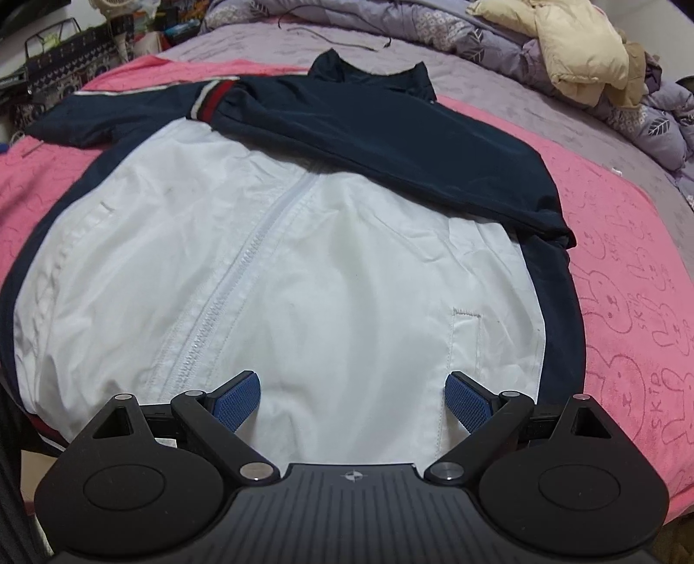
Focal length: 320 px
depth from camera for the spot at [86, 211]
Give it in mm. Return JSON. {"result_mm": 191}
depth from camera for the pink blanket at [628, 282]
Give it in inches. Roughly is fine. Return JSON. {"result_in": 10}
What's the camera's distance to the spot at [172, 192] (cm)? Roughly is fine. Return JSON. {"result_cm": 22}
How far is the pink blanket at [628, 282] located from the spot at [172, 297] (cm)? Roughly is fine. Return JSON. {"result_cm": 42}
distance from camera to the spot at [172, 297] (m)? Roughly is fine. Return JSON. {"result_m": 0.17}
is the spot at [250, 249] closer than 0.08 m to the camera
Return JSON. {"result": false}
